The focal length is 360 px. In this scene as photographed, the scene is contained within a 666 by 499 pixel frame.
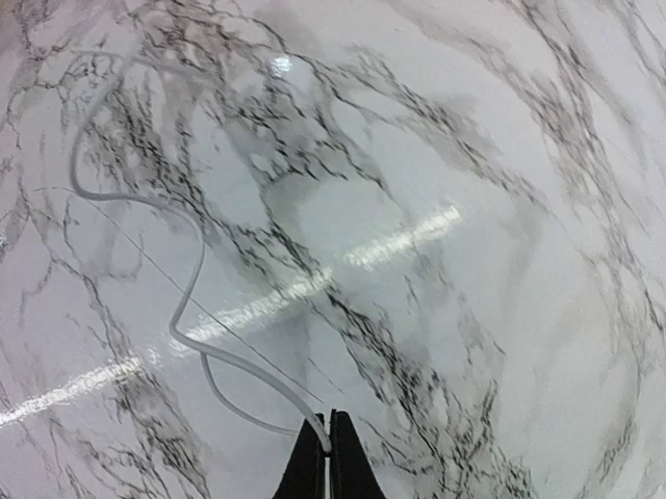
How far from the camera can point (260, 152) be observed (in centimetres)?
16.5

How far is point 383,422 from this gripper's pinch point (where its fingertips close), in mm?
67

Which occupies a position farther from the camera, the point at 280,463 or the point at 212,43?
the point at 212,43

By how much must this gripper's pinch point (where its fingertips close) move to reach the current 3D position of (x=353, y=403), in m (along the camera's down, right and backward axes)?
(0.018, 0.012, -0.057)

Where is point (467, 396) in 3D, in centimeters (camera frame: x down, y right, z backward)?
(6.9, 6.6, -14.7)

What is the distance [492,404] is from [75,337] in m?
0.22

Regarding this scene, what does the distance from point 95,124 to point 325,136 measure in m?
0.14

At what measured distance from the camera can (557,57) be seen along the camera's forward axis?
16.0 cm

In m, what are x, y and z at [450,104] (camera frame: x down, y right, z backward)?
(-0.071, 0.062, -0.161)

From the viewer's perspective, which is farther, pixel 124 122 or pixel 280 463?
pixel 124 122

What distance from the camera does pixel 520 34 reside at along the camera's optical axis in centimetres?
16.3

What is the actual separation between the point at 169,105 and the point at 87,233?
0.08 metres

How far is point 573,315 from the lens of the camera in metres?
0.15

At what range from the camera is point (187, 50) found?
0.17m

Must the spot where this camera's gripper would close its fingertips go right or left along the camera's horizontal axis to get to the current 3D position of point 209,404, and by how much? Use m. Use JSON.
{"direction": "left", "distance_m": 0.056}

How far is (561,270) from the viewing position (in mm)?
149

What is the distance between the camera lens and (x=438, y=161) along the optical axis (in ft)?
0.52

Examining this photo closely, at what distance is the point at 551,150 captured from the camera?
0.510 feet

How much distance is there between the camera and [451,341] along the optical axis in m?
0.15

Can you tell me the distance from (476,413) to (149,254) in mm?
175

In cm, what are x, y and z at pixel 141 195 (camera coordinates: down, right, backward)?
(-2.6, -9.4, -16.7)

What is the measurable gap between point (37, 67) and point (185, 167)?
177 millimetres

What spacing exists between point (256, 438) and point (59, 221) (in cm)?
16.2

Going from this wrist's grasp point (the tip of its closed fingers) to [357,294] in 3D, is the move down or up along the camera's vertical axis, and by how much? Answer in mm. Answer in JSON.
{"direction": "up", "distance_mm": 31}
